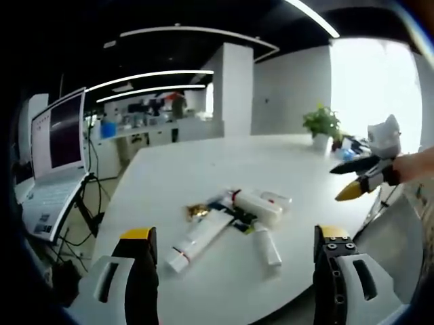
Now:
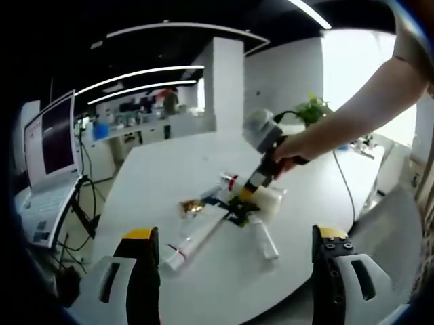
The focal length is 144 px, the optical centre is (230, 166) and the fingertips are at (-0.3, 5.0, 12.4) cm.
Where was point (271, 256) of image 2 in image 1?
[274, 263]
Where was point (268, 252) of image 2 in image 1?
[272, 259]
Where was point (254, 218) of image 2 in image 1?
[259, 225]
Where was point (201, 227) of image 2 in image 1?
[206, 231]
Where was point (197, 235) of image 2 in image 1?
[202, 239]
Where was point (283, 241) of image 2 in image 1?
[286, 248]
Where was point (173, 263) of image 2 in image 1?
[177, 266]
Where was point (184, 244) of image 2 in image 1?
[189, 248]
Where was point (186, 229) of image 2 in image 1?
[191, 232]
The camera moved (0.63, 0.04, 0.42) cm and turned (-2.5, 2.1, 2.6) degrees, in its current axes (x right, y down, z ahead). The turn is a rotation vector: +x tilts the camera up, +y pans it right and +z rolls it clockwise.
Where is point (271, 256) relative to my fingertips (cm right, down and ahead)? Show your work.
In image 1: (274, 263)
Lens distortion: too large to triangulate
Estimated depth ≈ 19.6 cm
Right of the camera ≈ 6.7 cm
Down from the camera ≈ 14.8 cm
From the fingertips = (right, down, depth) - fingertips = (6.7, 14.8, 19.6) - (-0.3, 5.0, 12.4) = (7.0, 9.8, 7.2) cm
Between the fingers? no
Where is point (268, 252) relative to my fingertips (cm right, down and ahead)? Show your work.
In image 1: (272, 259)
Lens distortion: too large to triangulate
Estimated depth ≈ 20.4 cm
Right of the camera ≈ 6.4 cm
Down from the camera ≈ 14.4 cm
From the fingertips = (right, down, depth) - fingertips = (6.4, 14.4, 20.4) - (-0.3, 5.0, 12.4) = (6.7, 9.4, 8.0) cm
Between the fingers? no
